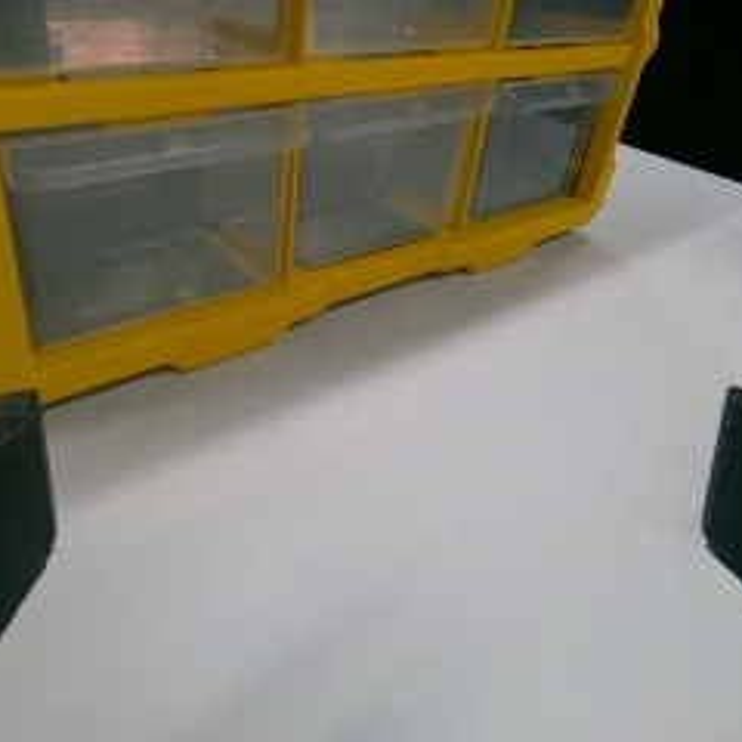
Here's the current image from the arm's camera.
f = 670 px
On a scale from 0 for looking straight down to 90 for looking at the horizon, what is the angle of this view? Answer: ~55°
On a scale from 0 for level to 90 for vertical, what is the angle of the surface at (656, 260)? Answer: ~0°
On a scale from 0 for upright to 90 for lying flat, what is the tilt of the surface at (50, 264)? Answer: ~0°
